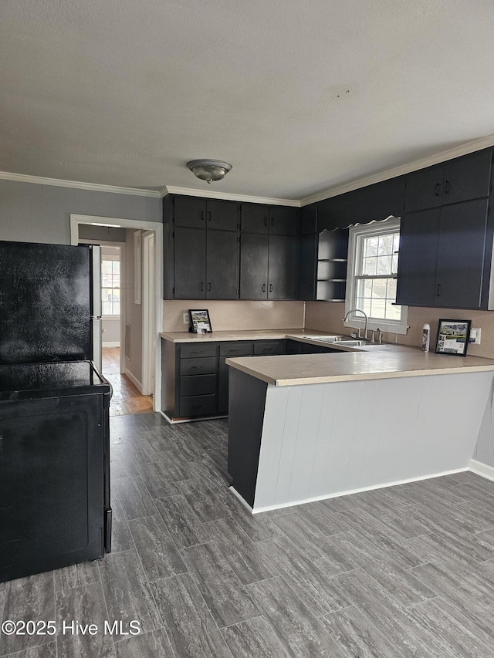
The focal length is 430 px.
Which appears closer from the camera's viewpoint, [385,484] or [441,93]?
[441,93]

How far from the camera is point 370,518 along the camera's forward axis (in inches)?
105

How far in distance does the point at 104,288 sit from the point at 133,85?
26.4ft

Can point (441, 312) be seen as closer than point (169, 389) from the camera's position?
Yes

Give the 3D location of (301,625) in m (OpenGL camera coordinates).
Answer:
(0.23, -1.25, -1.80)

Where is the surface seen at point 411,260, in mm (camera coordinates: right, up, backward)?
(1395, 584, -3662)

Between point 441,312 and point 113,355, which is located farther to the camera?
point 113,355

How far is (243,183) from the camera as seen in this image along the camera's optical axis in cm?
435

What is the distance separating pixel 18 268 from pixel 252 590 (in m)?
2.19

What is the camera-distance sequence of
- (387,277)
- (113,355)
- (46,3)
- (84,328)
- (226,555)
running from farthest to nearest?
(113,355)
(387,277)
(84,328)
(226,555)
(46,3)

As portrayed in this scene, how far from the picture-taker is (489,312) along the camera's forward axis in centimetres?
327

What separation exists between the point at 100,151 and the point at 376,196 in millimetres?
2438

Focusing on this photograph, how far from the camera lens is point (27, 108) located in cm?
257

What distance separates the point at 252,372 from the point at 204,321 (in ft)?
7.97

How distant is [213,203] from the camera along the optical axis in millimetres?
4762

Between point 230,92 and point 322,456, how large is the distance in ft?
7.32

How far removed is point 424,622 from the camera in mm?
1837

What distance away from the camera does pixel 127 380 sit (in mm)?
6492

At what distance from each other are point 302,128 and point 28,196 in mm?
2831

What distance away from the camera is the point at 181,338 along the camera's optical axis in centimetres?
441

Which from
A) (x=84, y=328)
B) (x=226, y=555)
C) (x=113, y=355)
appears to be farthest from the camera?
(x=113, y=355)

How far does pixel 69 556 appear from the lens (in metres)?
2.16

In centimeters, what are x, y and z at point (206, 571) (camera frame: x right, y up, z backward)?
(-20, -121, -214)
